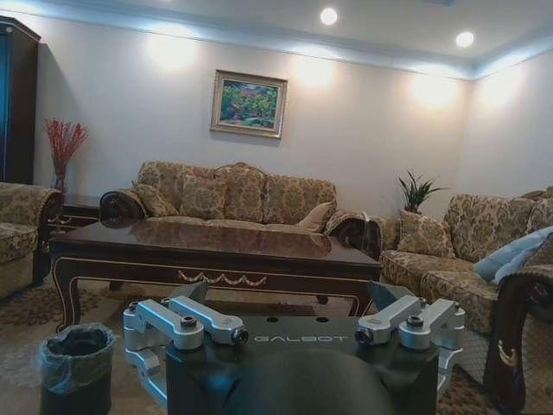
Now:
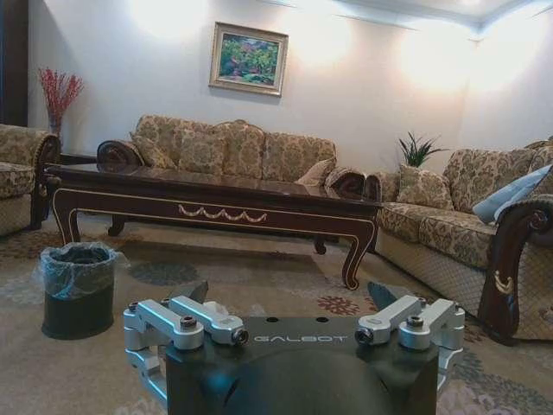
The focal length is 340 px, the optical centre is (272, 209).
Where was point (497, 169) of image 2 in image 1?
[496, 219]
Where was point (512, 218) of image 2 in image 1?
[513, 288]
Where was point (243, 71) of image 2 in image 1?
[243, 115]
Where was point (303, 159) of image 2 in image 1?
[304, 201]
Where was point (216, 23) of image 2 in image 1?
[217, 71]
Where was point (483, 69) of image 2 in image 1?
[479, 108]
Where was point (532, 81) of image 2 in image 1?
[528, 123]
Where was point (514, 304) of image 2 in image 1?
[519, 378]
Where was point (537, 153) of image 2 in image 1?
[535, 205]
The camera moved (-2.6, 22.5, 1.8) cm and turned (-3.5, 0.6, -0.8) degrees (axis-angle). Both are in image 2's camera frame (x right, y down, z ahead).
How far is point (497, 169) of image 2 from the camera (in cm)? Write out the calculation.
Same point in image 1: (496, 219)
Lens distortion: small
Without the rotation = (496, 219) rotated by (3.5, -0.6, 0.8) degrees = (491, 201)
Disparity in y = 201 − 169 = 32 px
Pixels from centre = 201 − 209 = -8 px
Depth = (focal length × move down − pixels from centre × move ahead) / disparity = (340 × 22.5 − (-8) × 1.8) / 32 = (7650 − (-14.4)) / 32 = 7664.4 / 32 = 239.5 cm
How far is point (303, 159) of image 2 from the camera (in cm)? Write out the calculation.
Same point in image 1: (304, 201)
Lens distortion: small
Without the rotation = (304, 201) rotated by (3.5, -0.6, 0.8) degrees = (301, 181)
Disparity in y = 181 − 159 = 22 px
Pixels from centre = 181 − 209 = -28 px
Depth = (focal length × move down − pixels from centre × move ahead) / disparity = (340 × 22.5 − (-28) × 1.8) / 22 = (7650 − (-50.4)) / 22 = 7700.4 / 22 = 350.0 cm
